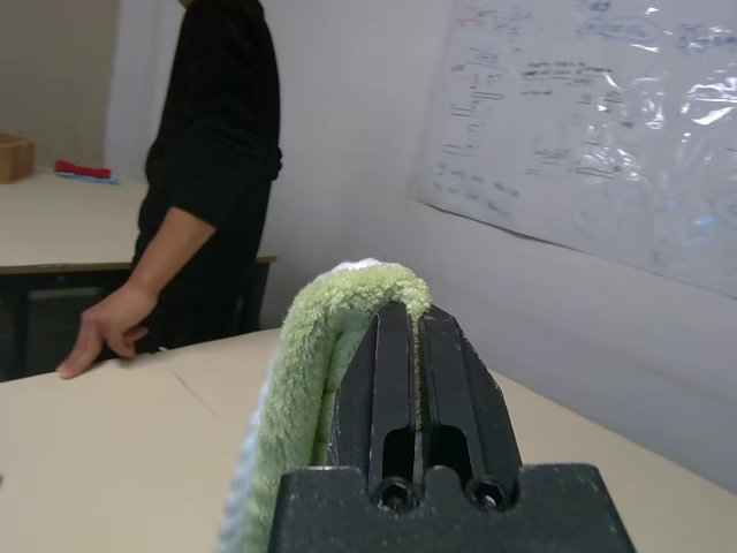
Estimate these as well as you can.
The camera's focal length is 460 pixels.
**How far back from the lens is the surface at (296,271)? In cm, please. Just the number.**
213.8

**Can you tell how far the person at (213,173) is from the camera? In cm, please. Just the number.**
75.3

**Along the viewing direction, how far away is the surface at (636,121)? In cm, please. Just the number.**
122.0

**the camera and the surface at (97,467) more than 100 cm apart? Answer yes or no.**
no

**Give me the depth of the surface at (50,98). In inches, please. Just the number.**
97.7

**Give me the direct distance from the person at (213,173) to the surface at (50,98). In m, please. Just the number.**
2.415

